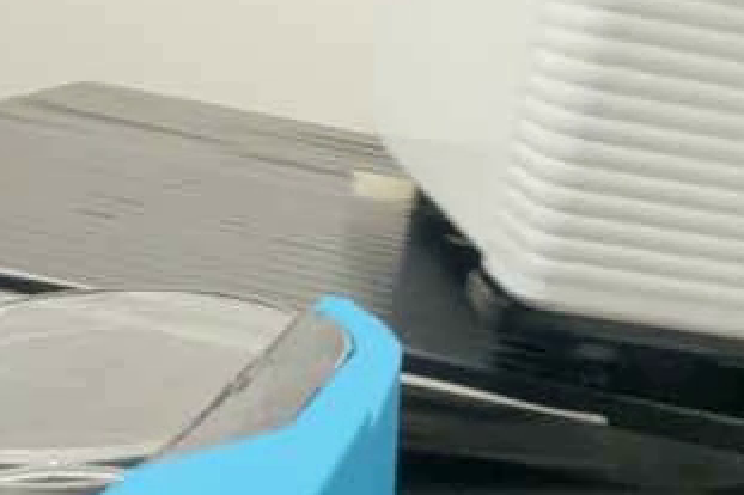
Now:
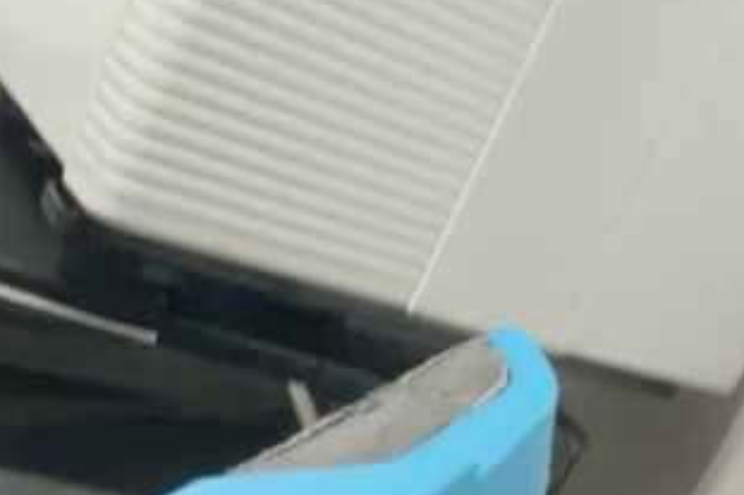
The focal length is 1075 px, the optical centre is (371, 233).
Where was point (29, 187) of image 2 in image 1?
[454, 280]
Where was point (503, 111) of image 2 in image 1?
out of view
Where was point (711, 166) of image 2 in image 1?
out of view
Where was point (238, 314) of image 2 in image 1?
[687, 386]
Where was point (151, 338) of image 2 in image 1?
[600, 419]
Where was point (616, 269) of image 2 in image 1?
out of view
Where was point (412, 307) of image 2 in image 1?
out of view
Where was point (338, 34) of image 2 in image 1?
out of view
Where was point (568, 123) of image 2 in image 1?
out of view
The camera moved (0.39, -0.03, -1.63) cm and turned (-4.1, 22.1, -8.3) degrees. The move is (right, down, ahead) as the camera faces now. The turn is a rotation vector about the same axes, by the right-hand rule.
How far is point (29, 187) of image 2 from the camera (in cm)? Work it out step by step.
In image 1: (454, 280)
Lens distortion: small
Without the rotation = (454, 280) rotated by (4.1, -22.1, 8.3) degrees = (27, 183)
Parallax in y = 183 - 187 = -4 px, too small to triangulate
Depth by eye ~ 50.3 cm
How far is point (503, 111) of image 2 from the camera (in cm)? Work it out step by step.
In image 1: out of view, so can't triangulate
Depth by eye ~ 37.8 cm
